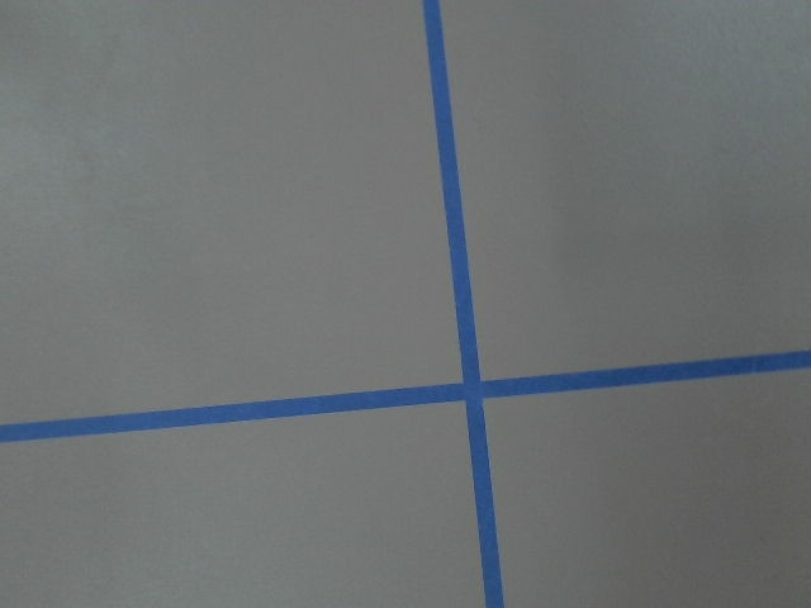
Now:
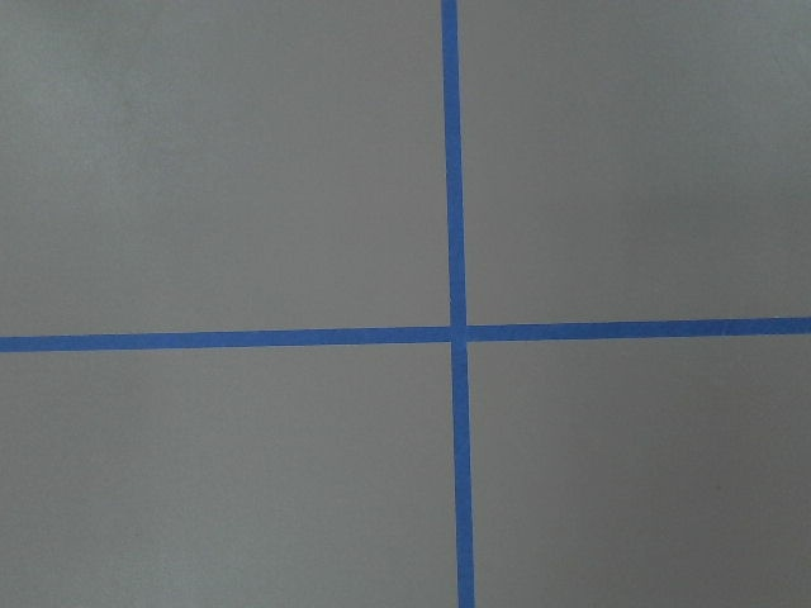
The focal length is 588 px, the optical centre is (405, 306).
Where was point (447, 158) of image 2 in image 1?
[447, 200]
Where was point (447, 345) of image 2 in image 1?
[462, 404]
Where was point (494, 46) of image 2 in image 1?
[489, 76]
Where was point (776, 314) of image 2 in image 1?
[805, 347]
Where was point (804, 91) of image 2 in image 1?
out of view
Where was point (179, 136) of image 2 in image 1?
[147, 191]
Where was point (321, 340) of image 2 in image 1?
[322, 407]
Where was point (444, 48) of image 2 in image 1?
[434, 82]
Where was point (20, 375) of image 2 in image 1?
out of view
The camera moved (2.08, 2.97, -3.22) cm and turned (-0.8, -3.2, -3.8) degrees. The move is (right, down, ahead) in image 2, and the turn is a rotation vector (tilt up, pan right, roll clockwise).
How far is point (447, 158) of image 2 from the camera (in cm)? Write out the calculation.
Match in image 1: (447, 200)
Lens distortion: small
Without the rotation = (447, 200) rotated by (0.8, 3.2, 3.8) degrees = (488, 195)
Disparity in x = 488 - 447 = 41 px
Pixels from centre = 488 - 405 = 83 px
Depth = (focal length * move right - pixels from centre * move ahead) / disparity = (588 * 2.08 - 83 * (-3.22)) / 41 = (1223.04 - (-267.26)) / 41 = 1490.3 / 41 = 36.3 cm
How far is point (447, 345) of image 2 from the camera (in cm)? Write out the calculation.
Match in image 1: (462, 404)
Lens distortion: small
Without the rotation = (462, 404) rotated by (0.8, 3.2, 3.8) degrees = (489, 401)
Disparity in y = 401 - 345 = 56 px
Pixels from centre = 401 - 306 = 95 px
Depth = (focal length * move down - pixels from centre * move ahead) / disparity = (588 * 2.97 - 95 * (-3.22)) / 56 = (1746.36 - (-305.9)) / 56 = 2052.26 / 56 = 36.6 cm
